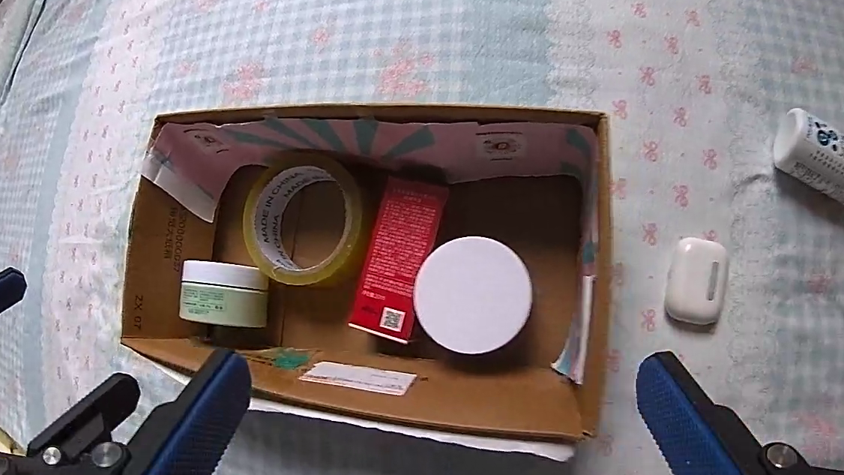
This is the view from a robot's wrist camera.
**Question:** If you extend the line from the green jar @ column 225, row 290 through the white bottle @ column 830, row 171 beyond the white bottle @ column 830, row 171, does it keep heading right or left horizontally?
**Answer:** right

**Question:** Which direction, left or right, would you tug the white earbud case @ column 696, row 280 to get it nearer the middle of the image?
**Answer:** left

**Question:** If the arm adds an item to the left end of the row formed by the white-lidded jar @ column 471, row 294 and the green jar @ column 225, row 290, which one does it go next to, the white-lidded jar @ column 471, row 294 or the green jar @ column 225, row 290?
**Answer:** the green jar

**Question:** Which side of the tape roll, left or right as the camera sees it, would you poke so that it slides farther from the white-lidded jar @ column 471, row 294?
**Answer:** right

